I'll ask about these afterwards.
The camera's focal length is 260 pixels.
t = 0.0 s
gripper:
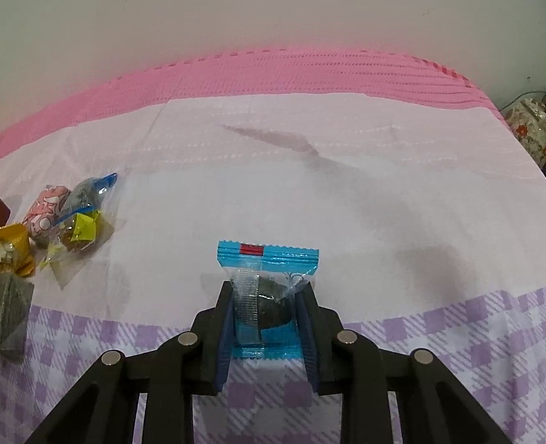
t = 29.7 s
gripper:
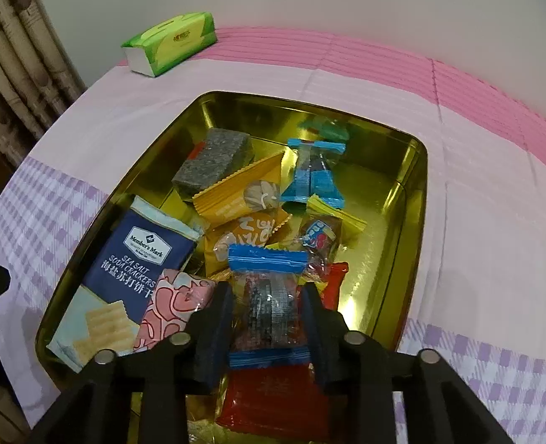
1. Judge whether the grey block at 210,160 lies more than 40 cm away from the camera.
No
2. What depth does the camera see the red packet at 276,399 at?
It's 11.4 cm away.
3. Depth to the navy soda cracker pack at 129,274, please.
I'd estimate 13.0 cm.
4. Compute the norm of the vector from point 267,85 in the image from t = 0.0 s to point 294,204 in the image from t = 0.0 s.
The distance is about 18.6 cm.
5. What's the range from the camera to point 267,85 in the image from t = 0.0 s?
The depth is 27.1 cm.
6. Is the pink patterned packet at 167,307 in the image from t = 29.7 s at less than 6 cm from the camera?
No
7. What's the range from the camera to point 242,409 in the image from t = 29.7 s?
About 11.3 cm from the camera.
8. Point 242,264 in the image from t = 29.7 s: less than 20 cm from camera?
Yes
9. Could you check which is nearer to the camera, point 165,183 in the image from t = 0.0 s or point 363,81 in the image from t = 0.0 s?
Looks like point 165,183 in the image from t = 0.0 s.
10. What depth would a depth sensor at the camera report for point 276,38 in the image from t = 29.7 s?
About 34.5 cm.
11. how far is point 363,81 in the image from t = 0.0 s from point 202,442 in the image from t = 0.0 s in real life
Around 37.1 cm.
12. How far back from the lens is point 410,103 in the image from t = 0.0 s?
I'd estimate 24.9 cm.
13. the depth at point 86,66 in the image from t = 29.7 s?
Depth: 61.7 cm.
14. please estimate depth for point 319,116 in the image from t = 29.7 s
Looks like 17.2 cm.
